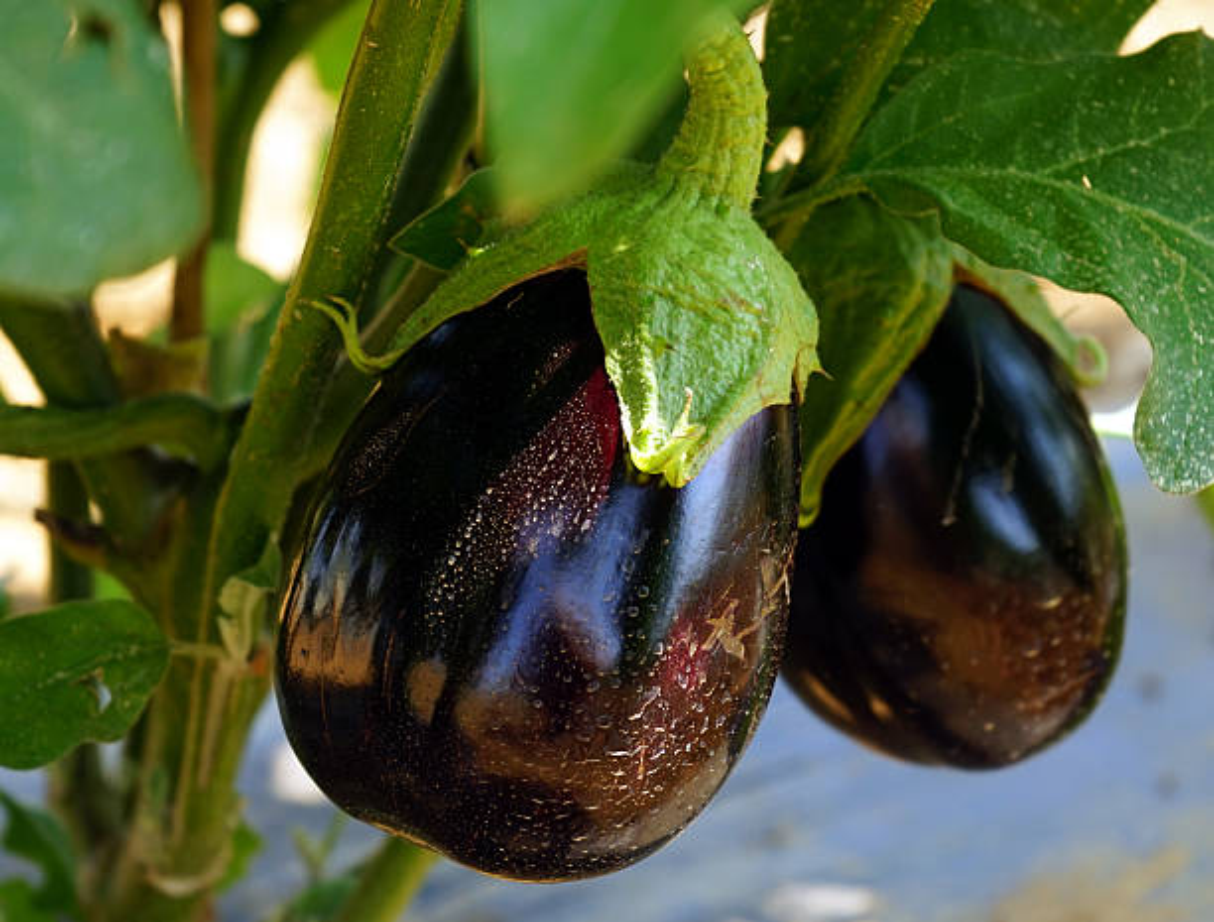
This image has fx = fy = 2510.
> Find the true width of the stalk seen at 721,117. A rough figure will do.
2 cm
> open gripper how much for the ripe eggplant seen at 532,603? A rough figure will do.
10 cm
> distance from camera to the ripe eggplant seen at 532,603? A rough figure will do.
52 cm
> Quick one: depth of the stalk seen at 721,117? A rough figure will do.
55 cm
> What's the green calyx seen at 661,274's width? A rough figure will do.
8 cm
